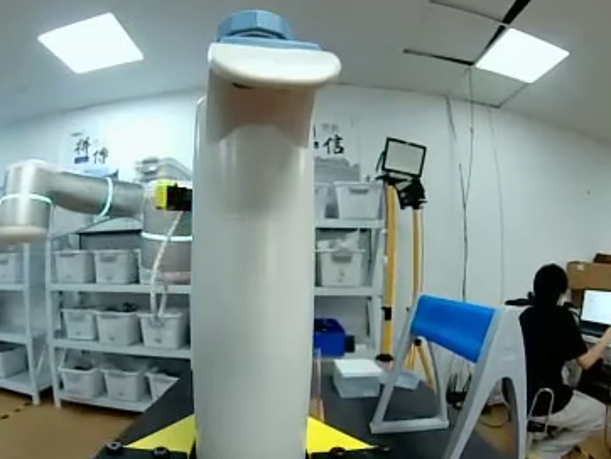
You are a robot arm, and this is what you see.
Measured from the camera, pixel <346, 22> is 2.0 meters away.
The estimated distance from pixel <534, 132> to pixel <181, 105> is 3.4 meters.
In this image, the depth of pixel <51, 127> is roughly 2.7 meters.
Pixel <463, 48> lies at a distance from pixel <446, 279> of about 1.8 meters.
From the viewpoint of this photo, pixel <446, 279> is 2.7 meters away.
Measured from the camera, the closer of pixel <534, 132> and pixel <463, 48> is pixel <463, 48>.
